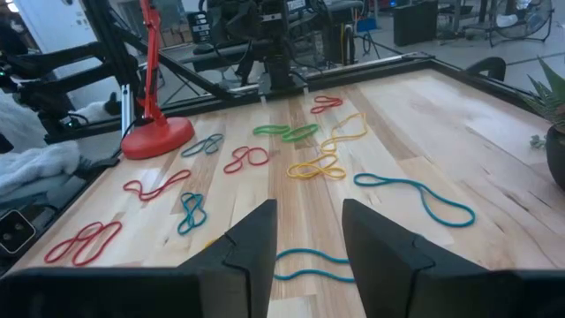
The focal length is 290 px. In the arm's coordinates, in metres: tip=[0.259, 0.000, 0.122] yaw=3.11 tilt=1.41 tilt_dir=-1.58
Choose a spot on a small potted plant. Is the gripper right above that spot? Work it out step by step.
Small potted plant: at (548, 102)
Going straight down, the gripper lands: below the image
Gap right in the image: about 0.245 m
Gap up in the image: about 0.189 m
Image right, in the arm's axes = (cos(yaw), sin(yaw)) = (cos(3.11), sin(3.11)) = (-1.000, 0.032)
Image up, in the arm's axes = (-sin(yaw), cos(yaw)) = (-0.032, -1.000)
Move = gap right * image right + gap up * image up = 0.245 * (-1.000, 0.032) + 0.189 * (-0.032, -1.000) = (-0.251, -0.181) m
Goal = tip + move = (0.259, 0.000) + (-0.251, -0.181) = (0.008, -0.181) m
Distance to move = sqrt((-0.251)^2 + (-0.181)^2) = 0.309 m
Lined up (within 0.02 m)? 0.309 >= 0.02, so no
